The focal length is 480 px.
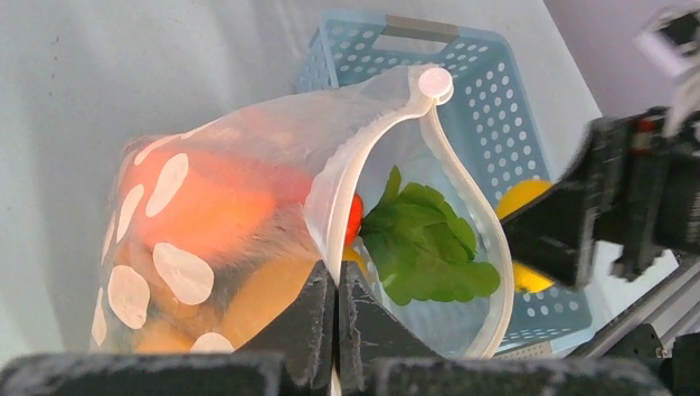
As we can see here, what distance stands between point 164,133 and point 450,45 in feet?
0.89

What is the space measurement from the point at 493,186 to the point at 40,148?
39.8 cm

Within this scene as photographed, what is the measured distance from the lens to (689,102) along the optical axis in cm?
26.3

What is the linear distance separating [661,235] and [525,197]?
0.279 feet

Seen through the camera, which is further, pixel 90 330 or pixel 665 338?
pixel 665 338

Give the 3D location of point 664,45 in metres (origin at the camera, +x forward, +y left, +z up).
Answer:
(0.259, -0.168, 0.081)

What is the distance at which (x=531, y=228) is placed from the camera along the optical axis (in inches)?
11.97

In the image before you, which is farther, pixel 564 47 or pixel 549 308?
pixel 564 47

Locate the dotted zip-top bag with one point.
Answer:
(192, 225)

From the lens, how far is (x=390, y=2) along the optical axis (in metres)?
0.54

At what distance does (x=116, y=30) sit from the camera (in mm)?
383

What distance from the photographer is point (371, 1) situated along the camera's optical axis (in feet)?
1.74

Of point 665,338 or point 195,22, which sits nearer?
point 195,22

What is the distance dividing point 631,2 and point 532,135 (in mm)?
368

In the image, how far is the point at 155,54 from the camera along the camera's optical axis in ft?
1.29

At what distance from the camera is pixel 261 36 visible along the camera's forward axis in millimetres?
448

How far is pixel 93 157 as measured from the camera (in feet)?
1.13

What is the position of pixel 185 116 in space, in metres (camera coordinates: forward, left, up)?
(0.386, 0.133, 0.065)
